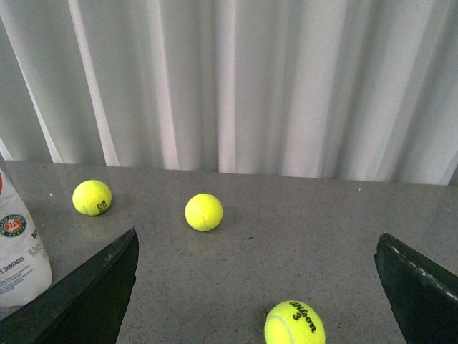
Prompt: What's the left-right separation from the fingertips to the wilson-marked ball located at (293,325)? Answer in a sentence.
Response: Measured left/right from the fingertips, the wilson-marked ball located at (293,325) sits 6.0 cm right.

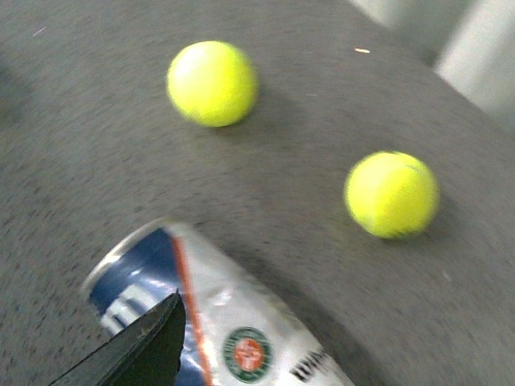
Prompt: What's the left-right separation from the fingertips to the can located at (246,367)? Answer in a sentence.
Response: Measured left/right from the fingertips, the can located at (246,367) sits 4.4 cm left.

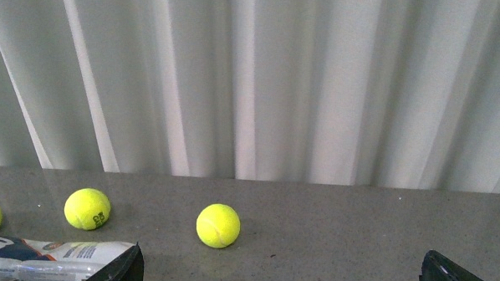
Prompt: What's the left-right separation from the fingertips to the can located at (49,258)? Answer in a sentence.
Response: Measured left/right from the fingertips, the can located at (49,258) sits 24.7 cm left.

